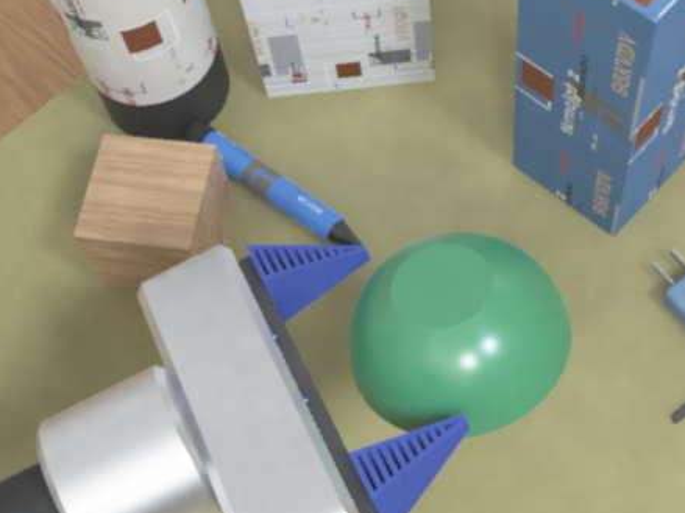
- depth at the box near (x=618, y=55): 53.2 centimetres
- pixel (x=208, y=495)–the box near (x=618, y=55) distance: 25.7 centimetres
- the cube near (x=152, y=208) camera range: 63.1 centimetres
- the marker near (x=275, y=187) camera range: 68.2 centimetres
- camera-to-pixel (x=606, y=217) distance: 65.2 centimetres
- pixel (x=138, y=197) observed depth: 63.5 centimetres
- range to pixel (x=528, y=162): 67.3 centimetres
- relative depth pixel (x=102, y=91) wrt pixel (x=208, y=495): 24.2 centimetres
